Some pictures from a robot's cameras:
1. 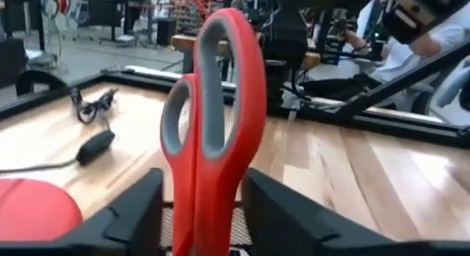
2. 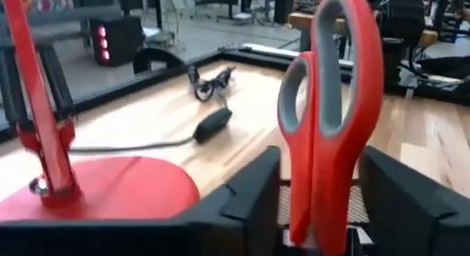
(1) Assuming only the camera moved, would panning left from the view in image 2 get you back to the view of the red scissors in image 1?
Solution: No.
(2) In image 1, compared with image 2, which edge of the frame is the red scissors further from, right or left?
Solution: Right.
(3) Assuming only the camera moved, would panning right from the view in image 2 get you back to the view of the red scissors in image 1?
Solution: Yes.
